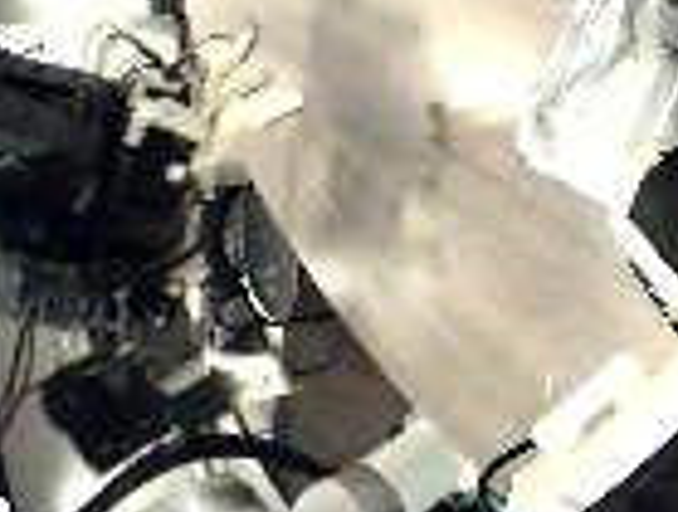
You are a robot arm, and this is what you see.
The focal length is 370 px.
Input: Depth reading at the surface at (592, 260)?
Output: 18.2 centimeters
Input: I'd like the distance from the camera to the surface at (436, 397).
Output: 33.0 centimeters
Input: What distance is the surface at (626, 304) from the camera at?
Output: 17.0 centimeters
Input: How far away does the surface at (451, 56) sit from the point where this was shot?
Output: 23.2 centimeters
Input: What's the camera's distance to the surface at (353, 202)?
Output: 37.1 centimeters
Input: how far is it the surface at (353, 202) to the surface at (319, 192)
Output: 6.7 centimeters
